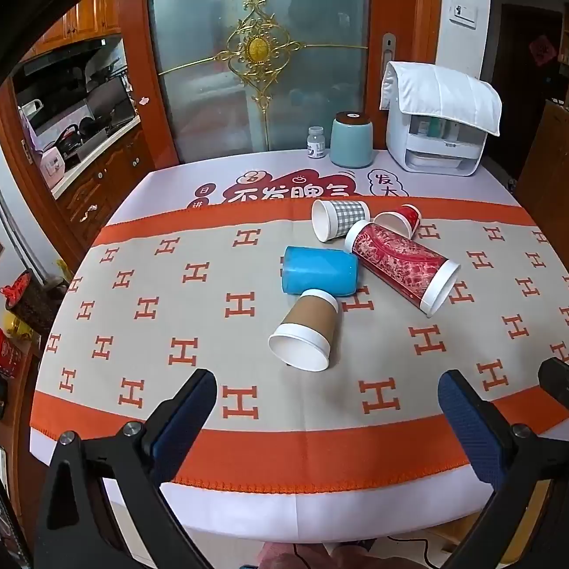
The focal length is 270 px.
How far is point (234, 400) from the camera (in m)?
0.327
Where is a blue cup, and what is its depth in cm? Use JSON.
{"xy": [324, 269], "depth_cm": 38.5}
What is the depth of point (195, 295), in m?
0.428
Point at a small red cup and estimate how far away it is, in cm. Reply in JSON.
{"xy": [404, 220], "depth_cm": 43.8}
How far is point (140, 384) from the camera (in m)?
0.329
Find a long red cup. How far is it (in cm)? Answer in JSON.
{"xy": [407, 265], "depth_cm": 37.2}
